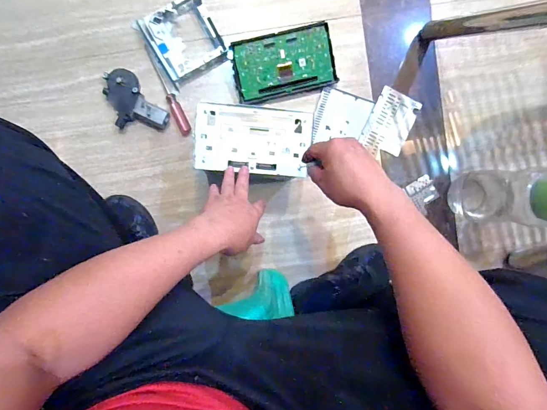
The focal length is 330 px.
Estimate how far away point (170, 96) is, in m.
0.695
